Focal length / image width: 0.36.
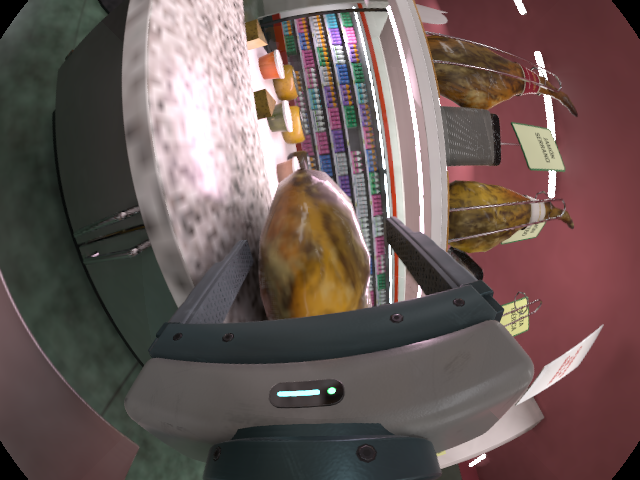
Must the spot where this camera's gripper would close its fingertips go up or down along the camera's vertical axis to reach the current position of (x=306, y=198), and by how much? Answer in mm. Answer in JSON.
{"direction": "up", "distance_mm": 34}

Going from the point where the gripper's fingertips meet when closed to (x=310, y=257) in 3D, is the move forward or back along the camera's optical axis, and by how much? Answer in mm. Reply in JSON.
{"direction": "back", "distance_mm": 42}

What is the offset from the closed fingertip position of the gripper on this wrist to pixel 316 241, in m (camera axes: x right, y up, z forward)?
(0.000, -0.001, -0.038)

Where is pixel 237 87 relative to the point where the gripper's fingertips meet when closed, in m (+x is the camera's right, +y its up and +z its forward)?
(-0.108, 0.204, 0.034)

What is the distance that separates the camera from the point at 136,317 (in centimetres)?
41.9

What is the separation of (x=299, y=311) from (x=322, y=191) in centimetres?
10.2

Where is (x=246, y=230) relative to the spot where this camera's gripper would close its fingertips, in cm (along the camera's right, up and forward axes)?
(-8.2, 1.1, 4.4)

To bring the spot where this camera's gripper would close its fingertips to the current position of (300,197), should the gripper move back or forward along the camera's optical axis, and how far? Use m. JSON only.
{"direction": "back", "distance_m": 0.027}

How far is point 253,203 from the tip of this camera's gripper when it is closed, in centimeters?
12.2

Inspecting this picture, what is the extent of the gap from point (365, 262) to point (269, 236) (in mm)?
97

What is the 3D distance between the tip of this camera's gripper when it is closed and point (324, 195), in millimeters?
42

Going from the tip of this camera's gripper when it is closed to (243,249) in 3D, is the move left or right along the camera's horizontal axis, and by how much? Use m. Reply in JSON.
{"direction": "left", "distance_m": 0.064}

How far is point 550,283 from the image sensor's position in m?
1.57

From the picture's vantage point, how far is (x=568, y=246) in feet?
4.23

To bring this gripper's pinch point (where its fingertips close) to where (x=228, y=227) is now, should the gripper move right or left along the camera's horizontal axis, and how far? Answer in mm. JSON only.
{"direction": "left", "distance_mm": 87}

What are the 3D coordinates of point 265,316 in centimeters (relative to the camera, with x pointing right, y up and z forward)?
(-6.9, -9.7, 27.2)

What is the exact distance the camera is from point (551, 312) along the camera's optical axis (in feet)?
4.94

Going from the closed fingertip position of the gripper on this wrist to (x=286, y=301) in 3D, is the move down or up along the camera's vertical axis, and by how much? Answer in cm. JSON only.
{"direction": "down", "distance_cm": 4.6}

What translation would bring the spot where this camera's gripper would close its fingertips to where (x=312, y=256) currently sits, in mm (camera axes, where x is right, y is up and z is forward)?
(-3, -12, -42)

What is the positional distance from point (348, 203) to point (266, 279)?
0.12 m
